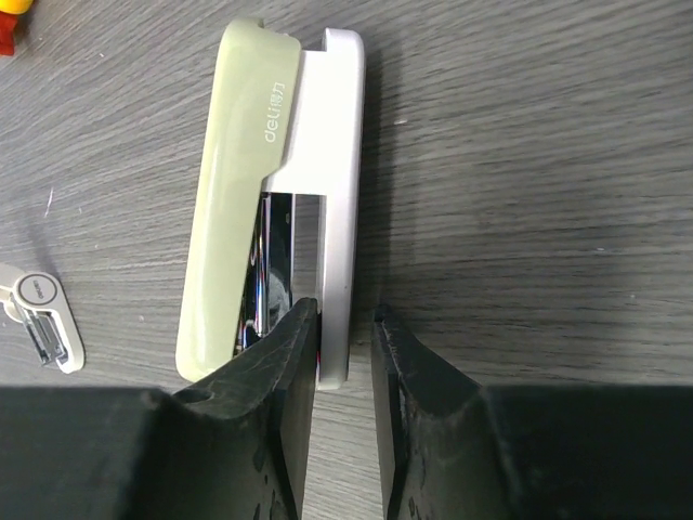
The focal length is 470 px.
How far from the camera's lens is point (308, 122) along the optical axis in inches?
5.10

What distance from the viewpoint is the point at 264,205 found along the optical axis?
0.136 metres

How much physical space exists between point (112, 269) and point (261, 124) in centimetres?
17.6

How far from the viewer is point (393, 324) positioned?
0.398ft

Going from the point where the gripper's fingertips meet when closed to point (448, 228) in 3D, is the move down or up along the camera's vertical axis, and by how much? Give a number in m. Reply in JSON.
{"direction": "up", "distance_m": 0.027}

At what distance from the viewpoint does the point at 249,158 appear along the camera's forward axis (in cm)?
12.9

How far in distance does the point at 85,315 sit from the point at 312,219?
0.202 m

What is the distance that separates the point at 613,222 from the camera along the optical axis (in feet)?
0.358

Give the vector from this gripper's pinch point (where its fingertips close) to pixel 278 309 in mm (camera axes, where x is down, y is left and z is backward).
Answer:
(-2, 20, 3)

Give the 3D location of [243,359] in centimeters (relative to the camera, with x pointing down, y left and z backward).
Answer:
(2.0, 2.1, -9.7)

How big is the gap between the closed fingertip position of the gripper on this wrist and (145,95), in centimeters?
14.6

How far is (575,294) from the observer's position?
0.382 ft

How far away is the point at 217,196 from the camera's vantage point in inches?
5.13

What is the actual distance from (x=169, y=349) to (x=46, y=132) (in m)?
0.161

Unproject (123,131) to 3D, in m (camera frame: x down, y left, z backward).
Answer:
(-0.063, 0.110, -0.231)

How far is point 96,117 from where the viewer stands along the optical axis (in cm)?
24.5

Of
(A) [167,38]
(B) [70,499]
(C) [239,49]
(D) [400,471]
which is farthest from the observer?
(A) [167,38]

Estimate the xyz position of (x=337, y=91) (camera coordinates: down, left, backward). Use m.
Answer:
(-0.046, 0.003, -0.128)

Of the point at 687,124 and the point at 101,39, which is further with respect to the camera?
the point at 101,39

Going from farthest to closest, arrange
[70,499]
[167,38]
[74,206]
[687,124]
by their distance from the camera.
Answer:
[74,206]
[167,38]
[687,124]
[70,499]

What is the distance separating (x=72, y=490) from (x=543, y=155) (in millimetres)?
117

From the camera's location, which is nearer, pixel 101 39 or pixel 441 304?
pixel 441 304

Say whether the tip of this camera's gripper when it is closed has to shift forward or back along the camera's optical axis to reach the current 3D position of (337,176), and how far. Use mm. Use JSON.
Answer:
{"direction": "back", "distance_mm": 19}

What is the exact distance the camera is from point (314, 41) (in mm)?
153

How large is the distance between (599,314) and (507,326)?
0.024 meters

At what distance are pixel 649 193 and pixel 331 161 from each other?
7.8cm
